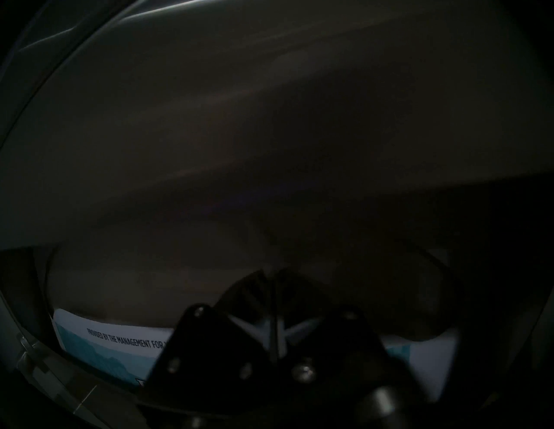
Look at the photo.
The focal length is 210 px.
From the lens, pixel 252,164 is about 12.4 cm away.
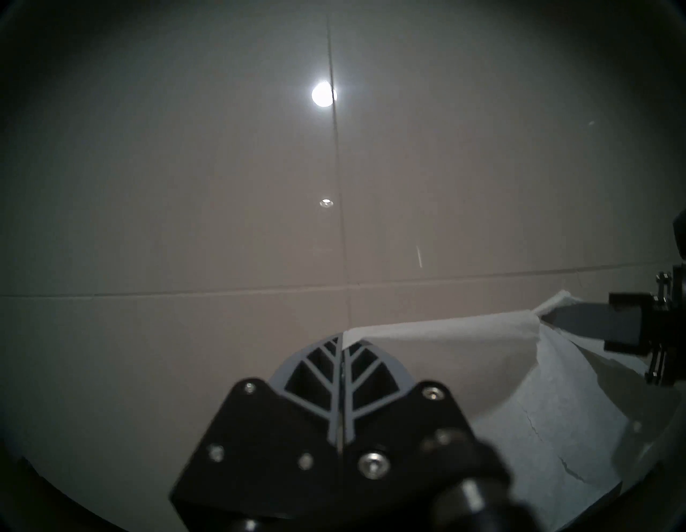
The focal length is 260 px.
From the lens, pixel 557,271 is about 29.2 cm away.
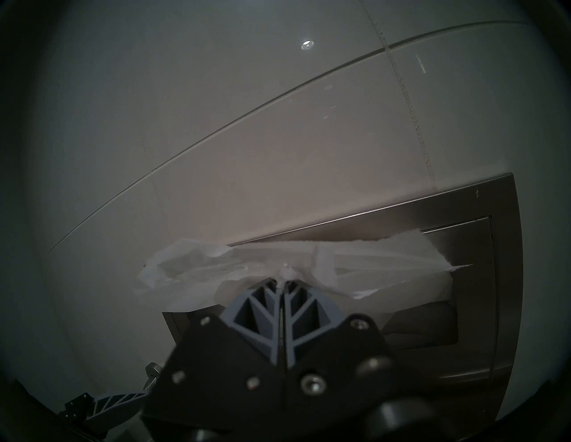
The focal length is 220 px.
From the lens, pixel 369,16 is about 14.5 cm away.
